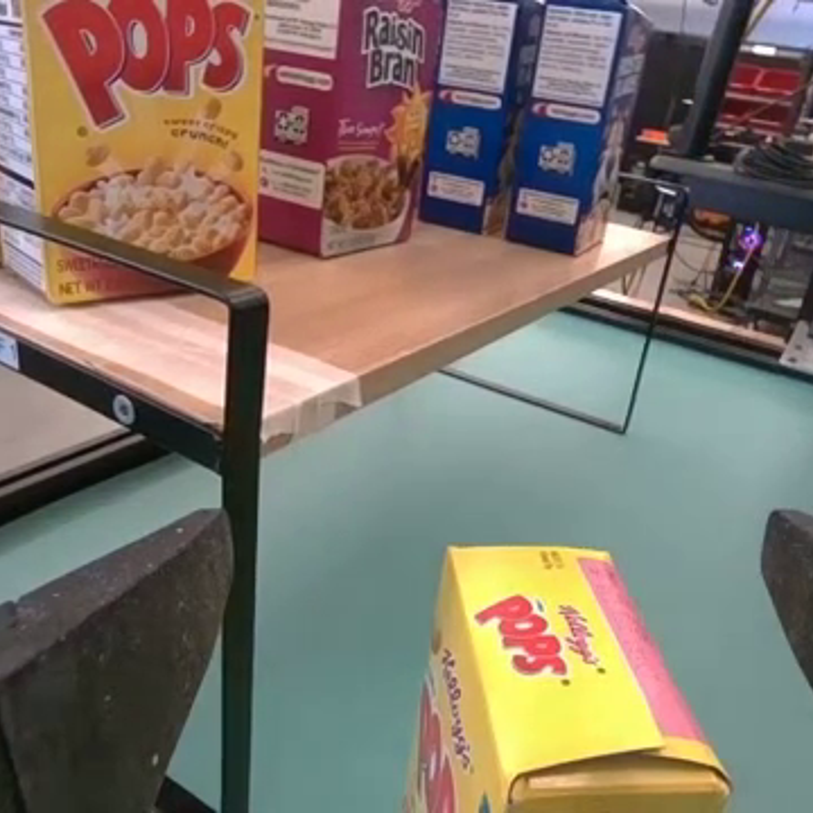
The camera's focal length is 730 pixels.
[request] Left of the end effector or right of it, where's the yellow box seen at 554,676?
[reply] right
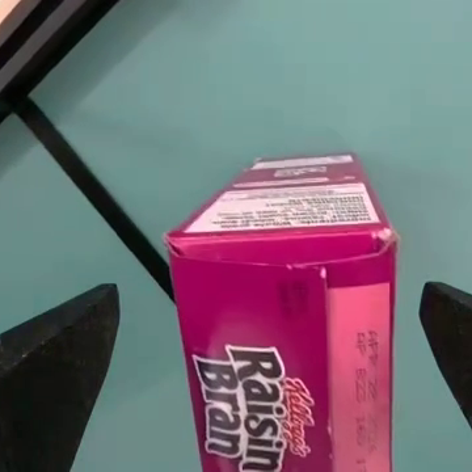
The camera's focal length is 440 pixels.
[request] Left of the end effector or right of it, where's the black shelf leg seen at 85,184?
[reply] left
